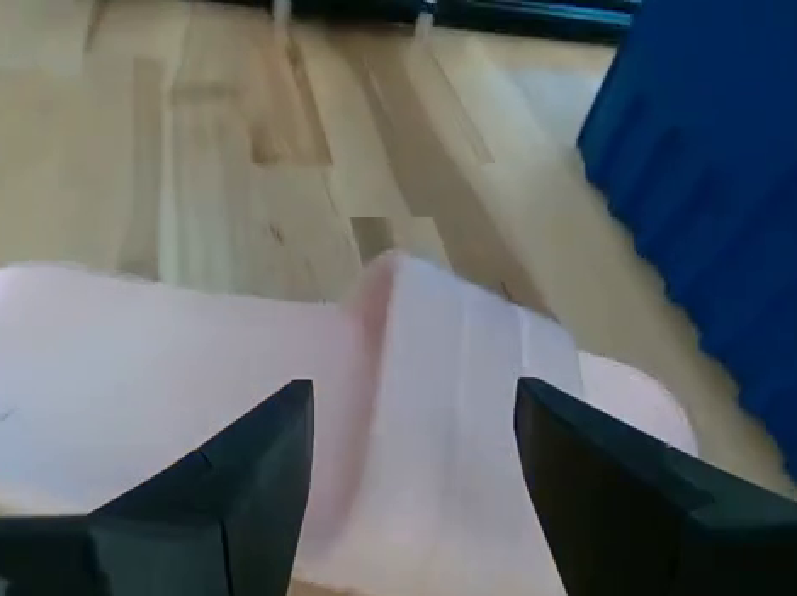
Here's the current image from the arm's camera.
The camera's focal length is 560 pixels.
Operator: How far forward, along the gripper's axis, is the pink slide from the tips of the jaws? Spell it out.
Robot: fifty-five millimetres
